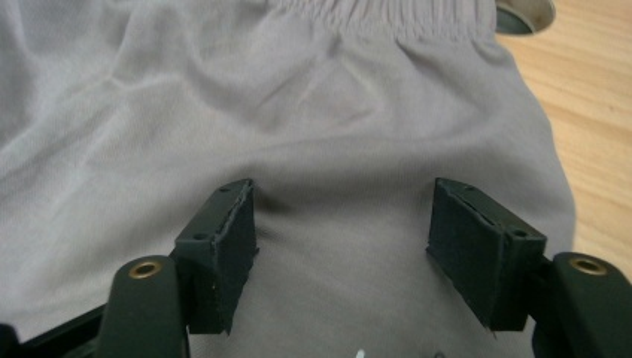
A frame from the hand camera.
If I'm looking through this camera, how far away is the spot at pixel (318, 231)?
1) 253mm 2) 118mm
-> 2) 118mm
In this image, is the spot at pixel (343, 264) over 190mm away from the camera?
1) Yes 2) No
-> 2) No
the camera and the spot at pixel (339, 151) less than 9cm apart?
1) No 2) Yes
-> 1) No
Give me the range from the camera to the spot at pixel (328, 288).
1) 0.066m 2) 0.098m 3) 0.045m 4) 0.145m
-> 2) 0.098m
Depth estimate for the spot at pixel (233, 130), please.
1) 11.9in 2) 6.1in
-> 2) 6.1in
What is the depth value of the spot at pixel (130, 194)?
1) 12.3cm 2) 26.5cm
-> 1) 12.3cm
